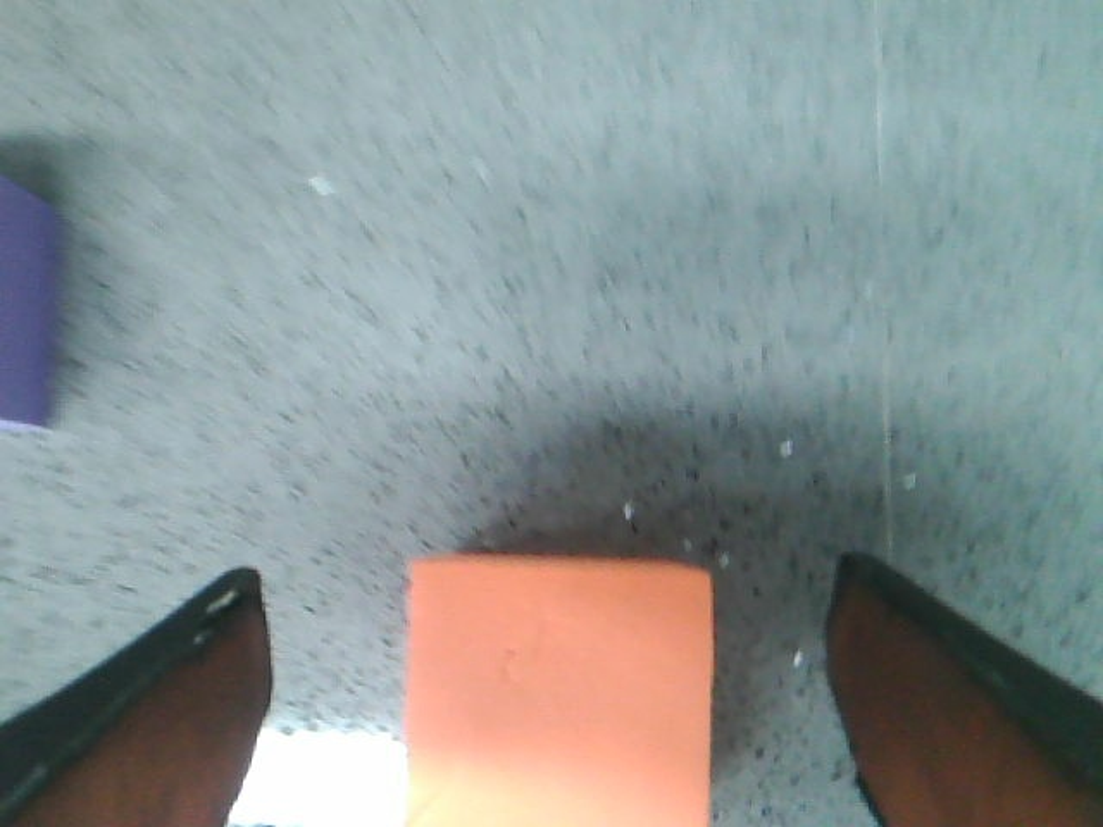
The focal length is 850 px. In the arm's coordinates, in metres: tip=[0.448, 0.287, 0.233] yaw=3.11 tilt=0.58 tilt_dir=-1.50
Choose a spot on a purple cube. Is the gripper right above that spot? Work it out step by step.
Purple cube: pixel (28, 223)
Going straight down, the gripper lands at: (581, 614)
Offset right in the picture ≈ -0.141 m
Offset up in the picture ≈ 0.100 m
Picture right, in the arm's axes = (cos(yaw), sin(yaw)) = (cos(3.11), sin(3.11)) = (-1.000, 0.032)
Picture up, in the arm's axes = (-sin(yaw), cos(yaw)) = (-0.032, -1.000)
Move = offset right × picture right + offset up × picture up = -0.141 × (-1.000, 0.032) + 0.100 × (-0.032, -1.000) = (0.138, -0.105) m
New position = tip + move = (0.448, 0.287) + (0.138, -0.105) = (0.586, 0.182) m
Distance to move = √(0.138² + (-0.105)²) = 0.173 m
Lined up (within 0.02 m)? 0.173 ≥ 0.02, so no
